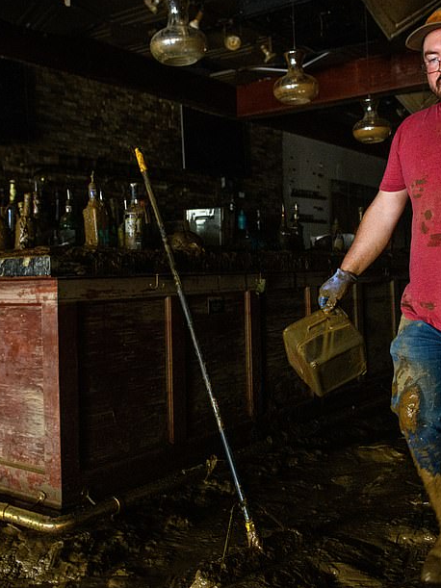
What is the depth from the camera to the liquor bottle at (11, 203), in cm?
409.8
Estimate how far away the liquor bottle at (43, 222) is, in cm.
382.4
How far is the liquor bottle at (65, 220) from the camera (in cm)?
338.9
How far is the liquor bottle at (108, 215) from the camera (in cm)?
381.3
